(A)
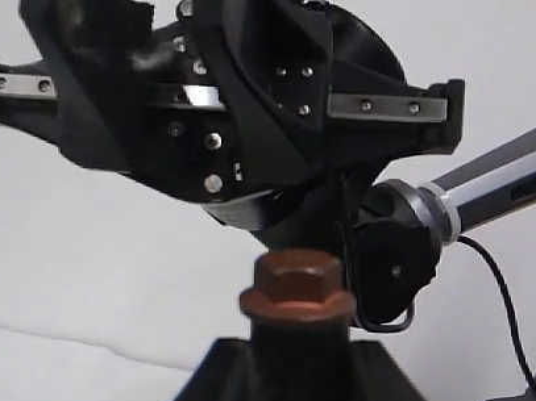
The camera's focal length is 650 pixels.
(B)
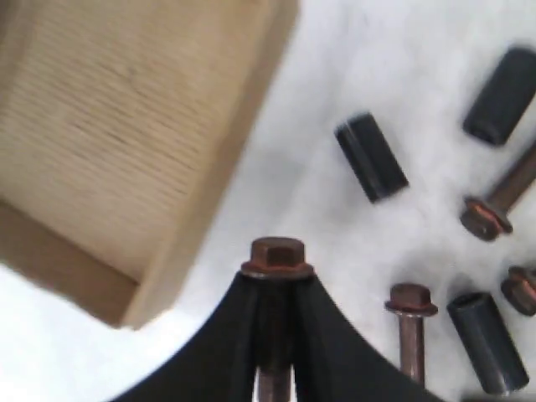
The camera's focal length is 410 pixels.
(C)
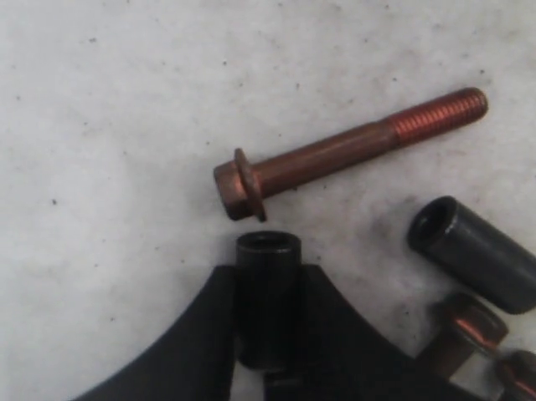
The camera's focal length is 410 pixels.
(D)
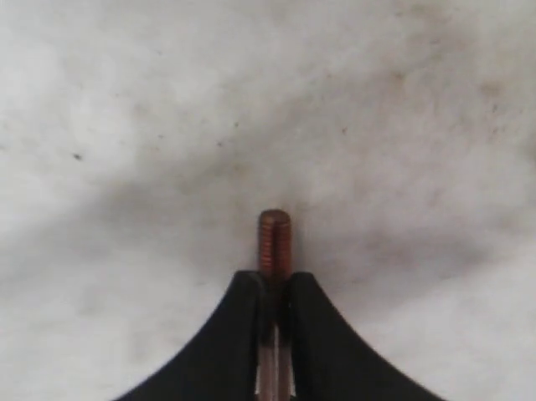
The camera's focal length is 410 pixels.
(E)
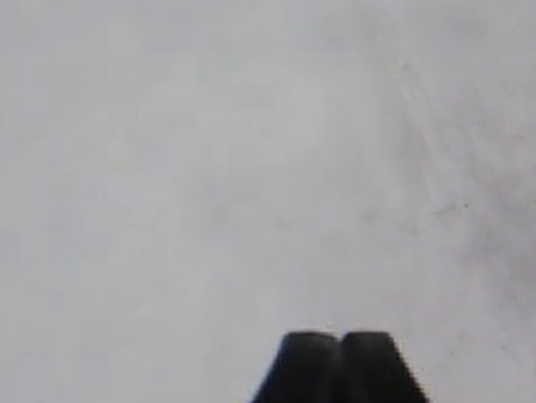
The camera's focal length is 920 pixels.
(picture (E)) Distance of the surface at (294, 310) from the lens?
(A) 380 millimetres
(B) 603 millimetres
A
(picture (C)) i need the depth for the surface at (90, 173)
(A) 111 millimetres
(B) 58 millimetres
A
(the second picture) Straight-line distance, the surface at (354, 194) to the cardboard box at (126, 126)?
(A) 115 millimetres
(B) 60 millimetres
A
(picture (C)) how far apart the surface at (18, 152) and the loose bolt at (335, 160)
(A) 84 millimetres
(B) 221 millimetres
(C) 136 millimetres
A
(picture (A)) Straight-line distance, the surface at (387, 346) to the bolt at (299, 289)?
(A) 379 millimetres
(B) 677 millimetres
B
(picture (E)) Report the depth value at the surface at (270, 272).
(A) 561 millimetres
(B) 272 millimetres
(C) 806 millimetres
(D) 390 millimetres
D
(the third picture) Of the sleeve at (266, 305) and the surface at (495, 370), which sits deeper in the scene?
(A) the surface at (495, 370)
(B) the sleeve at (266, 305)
A
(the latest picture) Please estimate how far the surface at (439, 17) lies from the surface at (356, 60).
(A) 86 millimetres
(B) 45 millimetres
B
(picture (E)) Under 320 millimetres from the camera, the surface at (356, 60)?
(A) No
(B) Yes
A
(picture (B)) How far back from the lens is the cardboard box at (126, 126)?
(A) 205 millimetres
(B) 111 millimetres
A
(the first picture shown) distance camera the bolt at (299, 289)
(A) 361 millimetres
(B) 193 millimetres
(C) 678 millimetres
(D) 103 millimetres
D
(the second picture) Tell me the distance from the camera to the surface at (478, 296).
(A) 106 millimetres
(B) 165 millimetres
B
